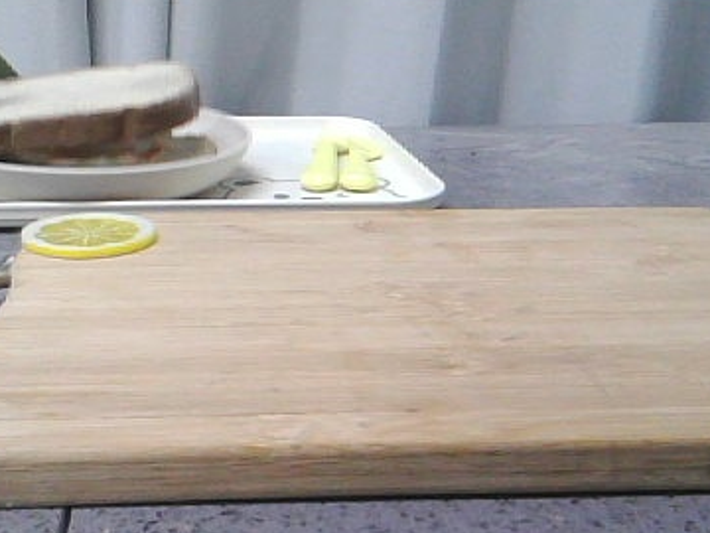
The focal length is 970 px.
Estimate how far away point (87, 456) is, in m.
0.251
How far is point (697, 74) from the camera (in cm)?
88.0
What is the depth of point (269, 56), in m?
0.834
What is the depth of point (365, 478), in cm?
25.6
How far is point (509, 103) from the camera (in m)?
0.873
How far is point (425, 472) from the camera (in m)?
0.256
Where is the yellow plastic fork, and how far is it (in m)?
(318, 176), 0.563 m
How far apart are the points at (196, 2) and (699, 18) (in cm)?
45.7
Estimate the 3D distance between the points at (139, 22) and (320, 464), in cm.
59.7
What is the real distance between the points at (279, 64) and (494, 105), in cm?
19.9
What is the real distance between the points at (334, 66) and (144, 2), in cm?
17.1
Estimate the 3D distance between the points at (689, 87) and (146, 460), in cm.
81.8
